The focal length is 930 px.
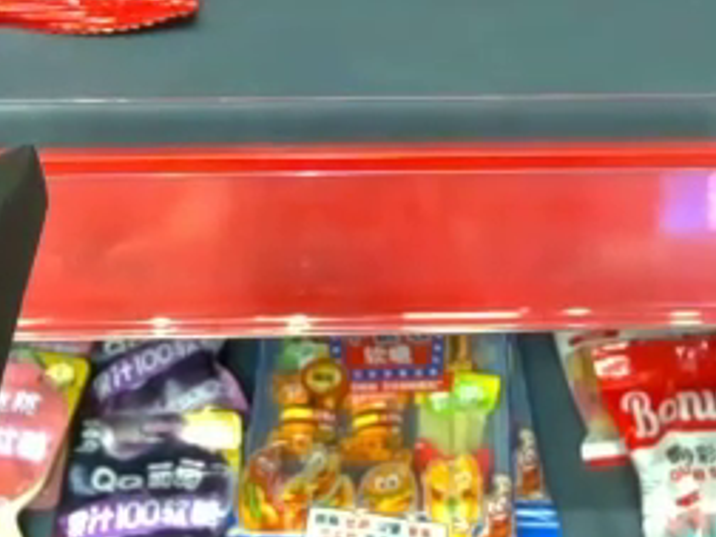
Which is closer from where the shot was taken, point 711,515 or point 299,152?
point 299,152

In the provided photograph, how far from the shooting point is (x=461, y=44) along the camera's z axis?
7.93 inches

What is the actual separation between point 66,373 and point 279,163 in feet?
1.378

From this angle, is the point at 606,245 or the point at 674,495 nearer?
the point at 606,245

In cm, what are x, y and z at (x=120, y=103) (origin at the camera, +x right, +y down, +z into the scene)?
(-4.9, -3.4, 18.8)

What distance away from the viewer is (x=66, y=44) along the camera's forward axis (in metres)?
0.199

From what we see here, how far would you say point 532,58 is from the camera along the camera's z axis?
0.199 m

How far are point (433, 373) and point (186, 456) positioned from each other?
0.154 metres

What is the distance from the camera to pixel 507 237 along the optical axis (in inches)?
7.72

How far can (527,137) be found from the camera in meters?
0.193

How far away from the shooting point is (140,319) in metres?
0.203

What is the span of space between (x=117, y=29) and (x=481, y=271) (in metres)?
0.095

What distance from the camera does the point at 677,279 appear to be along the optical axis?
0.661 ft

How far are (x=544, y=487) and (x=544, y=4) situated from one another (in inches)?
15.02

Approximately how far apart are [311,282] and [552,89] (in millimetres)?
65

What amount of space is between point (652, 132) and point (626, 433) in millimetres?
390

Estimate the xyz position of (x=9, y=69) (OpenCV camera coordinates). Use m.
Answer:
(-0.074, -0.042, 0.194)

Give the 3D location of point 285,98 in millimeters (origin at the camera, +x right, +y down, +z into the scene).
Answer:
(-15, -35, 190)

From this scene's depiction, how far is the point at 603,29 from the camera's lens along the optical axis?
0.205 meters

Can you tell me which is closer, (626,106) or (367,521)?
(626,106)

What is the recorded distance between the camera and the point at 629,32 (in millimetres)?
205
